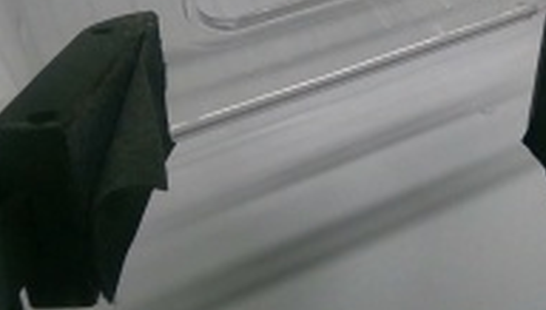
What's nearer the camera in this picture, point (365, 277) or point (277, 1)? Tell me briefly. Point (365, 277).
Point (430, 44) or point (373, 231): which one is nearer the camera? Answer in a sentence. That's point (373, 231).
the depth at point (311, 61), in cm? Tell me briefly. Around 16.8cm.
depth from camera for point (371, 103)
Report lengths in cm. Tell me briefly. 16.4cm, roughly.
